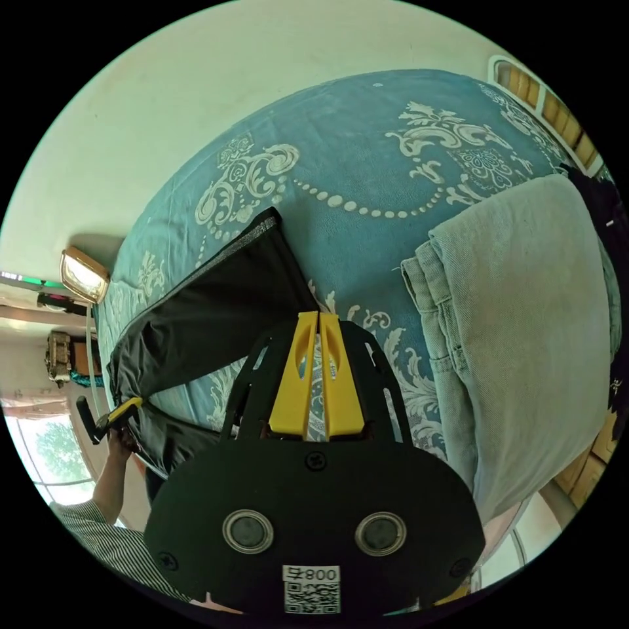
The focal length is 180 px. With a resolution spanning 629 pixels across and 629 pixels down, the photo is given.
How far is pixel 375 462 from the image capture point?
45 mm

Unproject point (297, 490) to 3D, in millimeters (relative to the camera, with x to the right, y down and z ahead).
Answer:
(-5, 45, 39)

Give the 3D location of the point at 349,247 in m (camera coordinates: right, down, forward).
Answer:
(0.033, -0.074, 0.167)

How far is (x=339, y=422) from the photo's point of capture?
2.51 inches

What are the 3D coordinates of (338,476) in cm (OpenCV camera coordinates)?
(0.7, 4.3, 4.2)

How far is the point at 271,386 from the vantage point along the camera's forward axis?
7.5cm

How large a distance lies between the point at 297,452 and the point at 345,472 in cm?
1.6

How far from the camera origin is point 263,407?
6.7cm

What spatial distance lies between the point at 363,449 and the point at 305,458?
0.018 m

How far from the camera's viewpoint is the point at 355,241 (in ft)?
0.541

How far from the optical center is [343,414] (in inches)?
2.60

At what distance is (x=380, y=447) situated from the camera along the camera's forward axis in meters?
0.049

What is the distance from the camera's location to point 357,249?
0.542 ft

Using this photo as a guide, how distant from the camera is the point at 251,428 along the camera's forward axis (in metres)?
0.059
